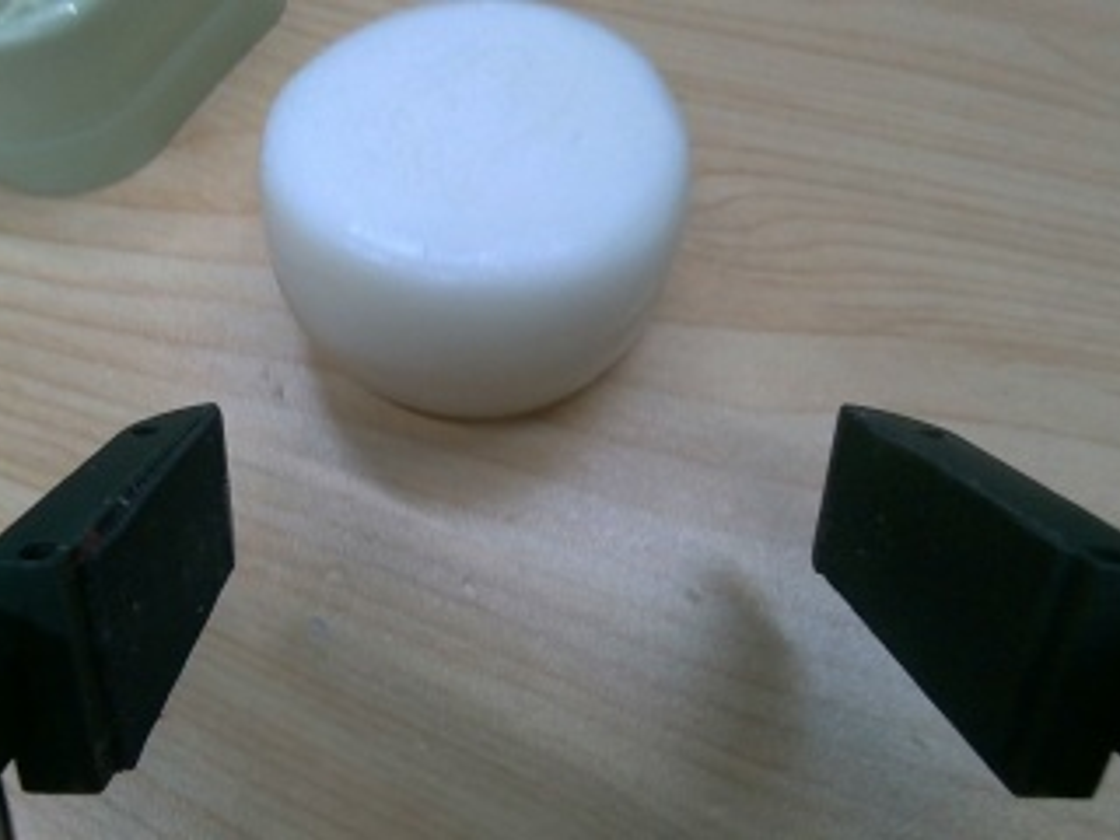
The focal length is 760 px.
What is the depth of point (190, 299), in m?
0.14
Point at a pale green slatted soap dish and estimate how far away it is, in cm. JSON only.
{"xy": [19, 68], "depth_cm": 13.2}
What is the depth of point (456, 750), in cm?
10.3
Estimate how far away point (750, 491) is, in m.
0.12
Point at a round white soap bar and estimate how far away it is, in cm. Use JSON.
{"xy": [474, 197], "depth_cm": 10.1}
